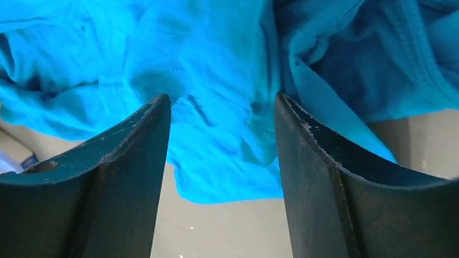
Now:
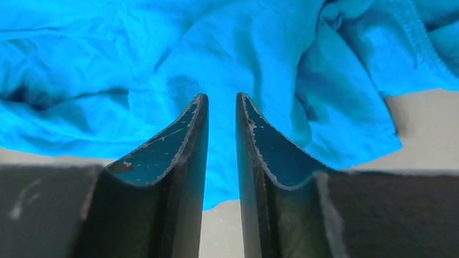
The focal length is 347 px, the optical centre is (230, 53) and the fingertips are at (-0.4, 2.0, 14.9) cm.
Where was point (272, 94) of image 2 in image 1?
[236, 96]
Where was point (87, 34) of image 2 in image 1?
[63, 22]
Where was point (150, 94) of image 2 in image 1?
[122, 89]
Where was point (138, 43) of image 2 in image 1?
[102, 32]
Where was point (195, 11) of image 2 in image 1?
out of view
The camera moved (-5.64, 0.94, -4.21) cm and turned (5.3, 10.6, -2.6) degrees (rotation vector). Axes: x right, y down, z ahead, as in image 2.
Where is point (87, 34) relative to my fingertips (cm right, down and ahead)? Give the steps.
Same point in image 1: (63, 22)
Lens distortion: small
With the camera's turn undone = (63, 22) rotated by (-5.3, -10.6, 2.6) degrees = (-23, 43)
Disparity in x = -23 - 87 = -110 px
Pixels from centre = -23 - 230 = -253 px
Depth = (focal length * move right - pixels from centre * move ahead) / disparity = (347 * (-5.64) - (-253) * (-4.21)) / (-110) = (-1957.08 - 1065.13) / (-110) = -3022.21 / (-110) = 27.5 cm
Right of the camera = (x - centre x) * depth / focal length = (87 - 230) * 27.5 / 347 = -11.3 cm
Down from the camera = (y - centre y) * depth / focal length = (34 - 53) * 27.5 / 347 = -1.5 cm
Offset = (right, down, depth) - fingertips = (-11.3, -1.5, 27.5) - (-0.4, 2.0, 14.9) = (-10.9, -3.5, 12.6) cm
Between the fingers? no
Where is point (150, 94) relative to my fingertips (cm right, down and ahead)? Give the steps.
Same point in image 1: (122, 89)
Lens distortion: small
With the camera's turn undone = (122, 89) rotated by (-5.3, -10.6, 2.6) degrees = (42, 119)
Disparity in x = 42 - 150 = -108 px
Pixels from centre = 42 - 230 = -188 px
Depth = (focal length * move right - pixels from centre * move ahead) / disparity = (347 * (-5.64) - (-188) * (-4.21)) / (-108) = (-1957.08 - 791.48) / (-108) = -2748.56 / (-108) = 25.4 cm
Right of the camera = (x - centre x) * depth / focal length = (150 - 230) * 25.4 / 347 = -5.9 cm
Down from the camera = (y - centre y) * depth / focal length = (94 - 53) * 25.4 / 347 = 3.0 cm
Offset = (right, down, depth) - fingertips = (-5.9, 3.0, 25.4) - (-0.4, 2.0, 14.9) = (-5.5, 1.0, 10.5) cm
Between the fingers? no
